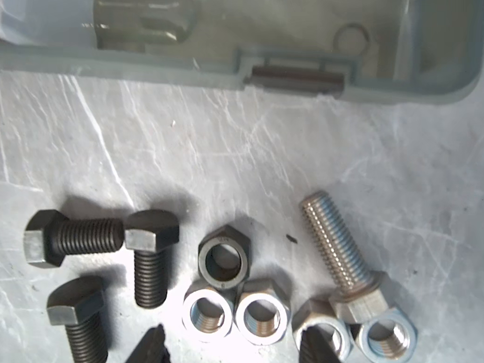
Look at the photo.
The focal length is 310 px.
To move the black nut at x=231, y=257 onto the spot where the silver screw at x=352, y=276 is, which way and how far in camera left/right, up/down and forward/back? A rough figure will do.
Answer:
Right 2 inches, down 0 inches, back 1 inch
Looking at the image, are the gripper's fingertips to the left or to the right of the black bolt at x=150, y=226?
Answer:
Right
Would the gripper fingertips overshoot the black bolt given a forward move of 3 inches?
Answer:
Yes
